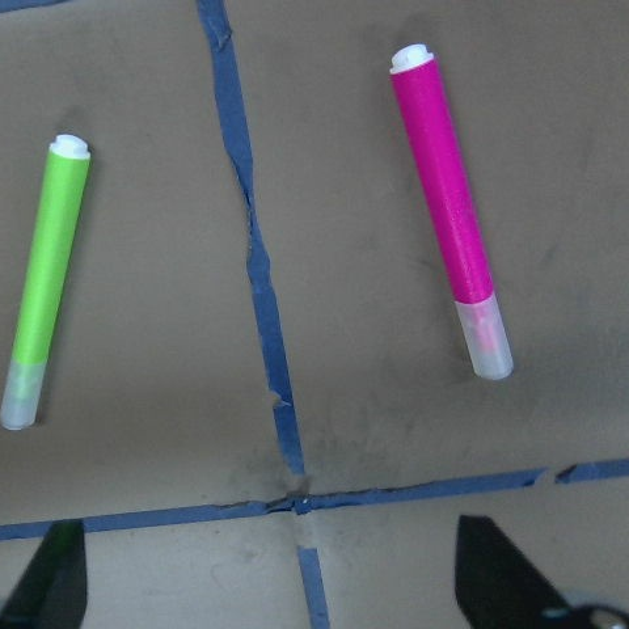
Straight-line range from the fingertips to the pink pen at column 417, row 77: 15.8 cm.
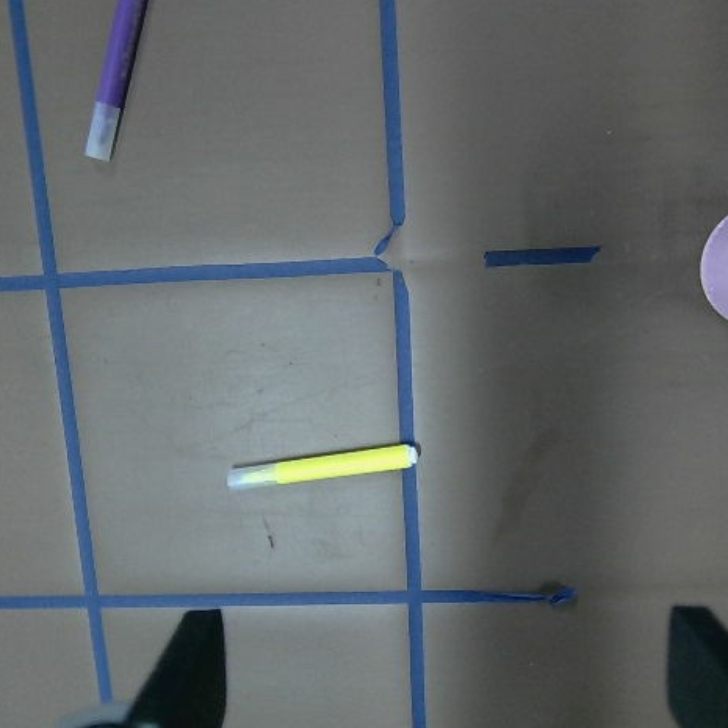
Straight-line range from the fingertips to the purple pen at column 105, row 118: 42.6 cm.
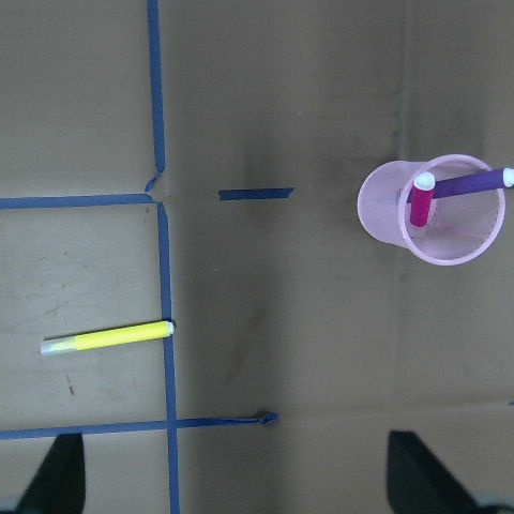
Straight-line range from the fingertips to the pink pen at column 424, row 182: 29.4 cm.
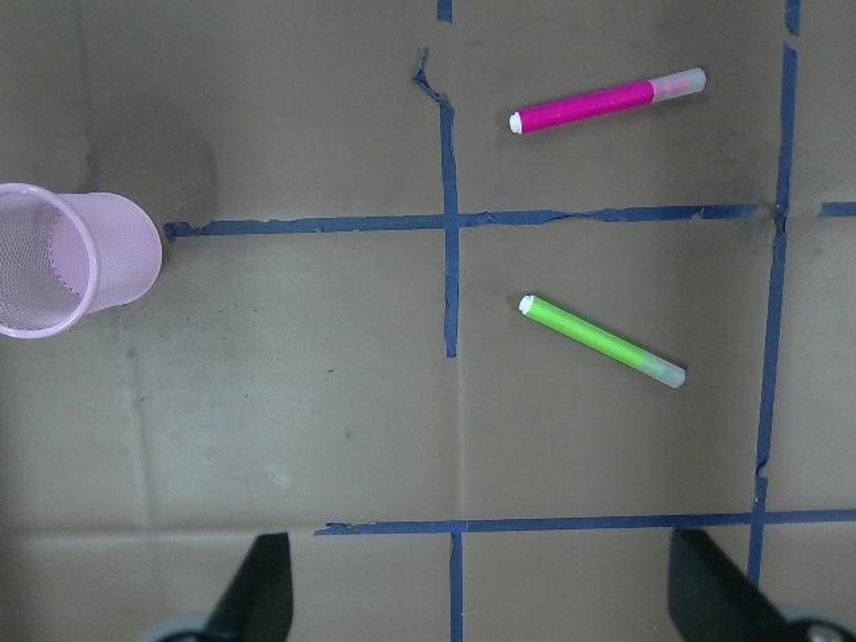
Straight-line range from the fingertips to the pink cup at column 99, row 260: 30.3 cm.
